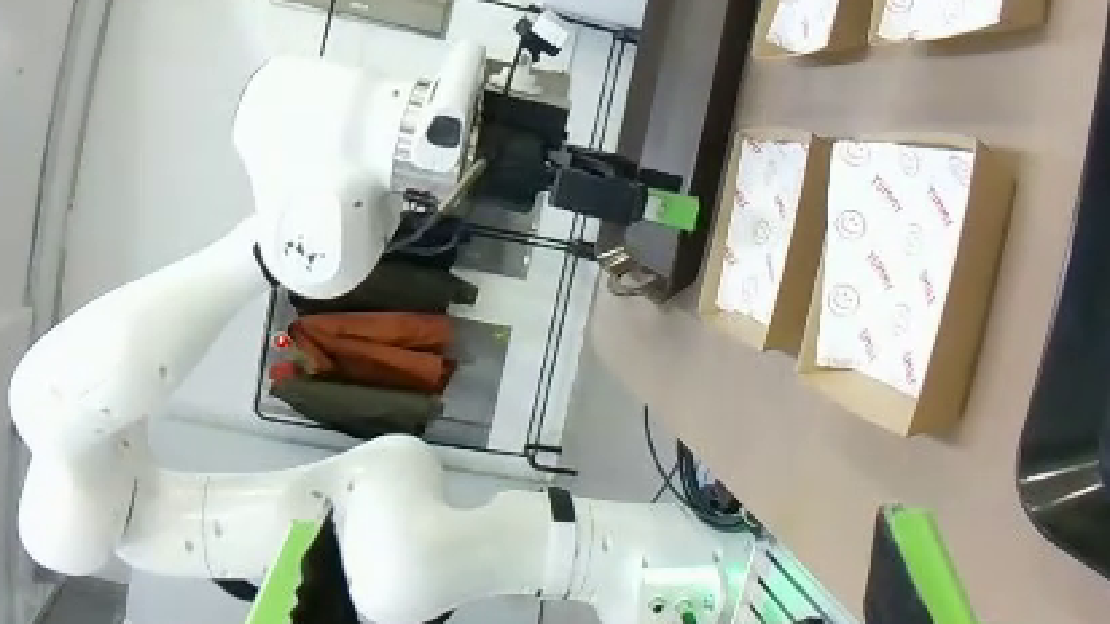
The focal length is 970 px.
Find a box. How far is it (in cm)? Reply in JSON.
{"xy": [901, 200], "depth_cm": 50.7}
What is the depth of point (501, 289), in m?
4.39
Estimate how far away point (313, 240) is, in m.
0.70
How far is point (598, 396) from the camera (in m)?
4.20
